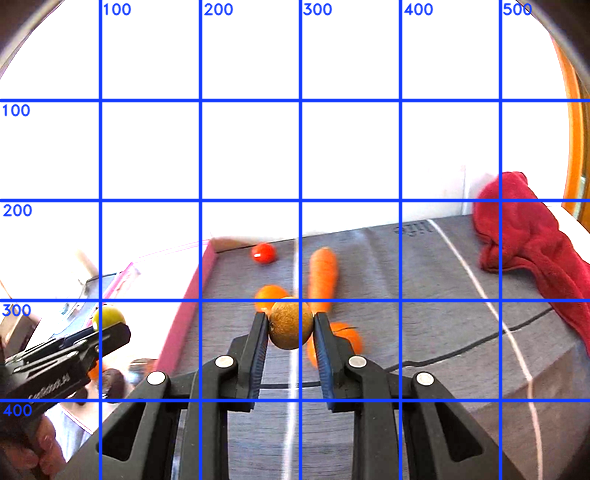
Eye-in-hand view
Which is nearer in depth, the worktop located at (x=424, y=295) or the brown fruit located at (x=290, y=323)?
The brown fruit

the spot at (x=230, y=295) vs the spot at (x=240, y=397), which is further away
The spot at (x=230, y=295)

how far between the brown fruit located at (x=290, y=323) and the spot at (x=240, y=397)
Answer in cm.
5.0 centimeters

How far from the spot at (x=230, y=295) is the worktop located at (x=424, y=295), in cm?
21.1 centimeters

